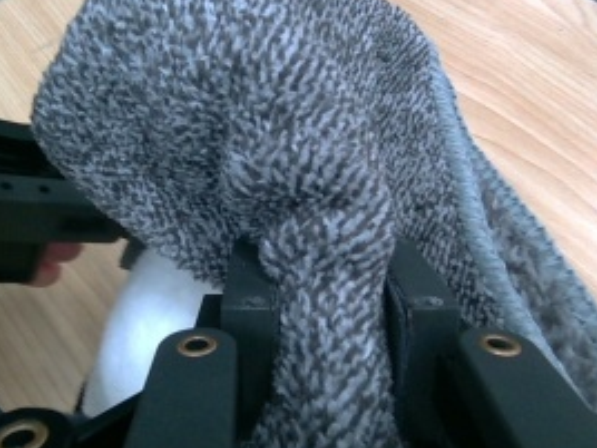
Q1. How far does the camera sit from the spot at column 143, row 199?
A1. 0.092 meters

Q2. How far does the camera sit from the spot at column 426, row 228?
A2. 0.115 meters

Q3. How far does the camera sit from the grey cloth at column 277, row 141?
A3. 0.079 meters

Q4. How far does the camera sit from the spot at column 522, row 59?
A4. 0.295 meters

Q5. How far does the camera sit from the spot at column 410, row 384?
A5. 0.076 meters

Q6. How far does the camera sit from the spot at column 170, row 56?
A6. 0.085 meters

